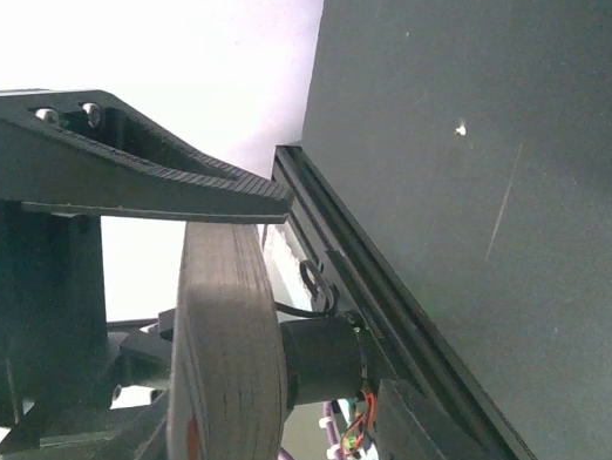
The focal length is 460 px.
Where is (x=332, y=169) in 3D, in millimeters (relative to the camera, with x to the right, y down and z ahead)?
(24, -56, 429)

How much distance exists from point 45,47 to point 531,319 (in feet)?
1.601

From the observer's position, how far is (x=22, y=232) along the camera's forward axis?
4.80 inches

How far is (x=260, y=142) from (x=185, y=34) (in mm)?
153

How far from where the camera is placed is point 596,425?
18.5cm

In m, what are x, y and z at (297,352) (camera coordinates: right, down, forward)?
(-0.006, 0.086, 0.320)

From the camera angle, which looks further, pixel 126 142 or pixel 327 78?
pixel 327 78

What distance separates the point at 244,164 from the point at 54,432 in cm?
48.6

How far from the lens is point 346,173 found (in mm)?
399

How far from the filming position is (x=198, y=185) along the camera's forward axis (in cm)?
10.8

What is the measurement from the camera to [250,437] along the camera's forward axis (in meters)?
0.087

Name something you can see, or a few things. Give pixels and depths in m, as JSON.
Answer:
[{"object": "deck", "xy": [225, 360], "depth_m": 0.082}]

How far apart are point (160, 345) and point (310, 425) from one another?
0.355 meters

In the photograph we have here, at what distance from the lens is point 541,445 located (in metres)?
0.210

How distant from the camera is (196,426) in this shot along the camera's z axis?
0.081 meters

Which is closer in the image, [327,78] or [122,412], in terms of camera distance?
[122,412]

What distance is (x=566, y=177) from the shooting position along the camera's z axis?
0.198 metres

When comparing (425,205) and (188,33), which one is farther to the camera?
(188,33)
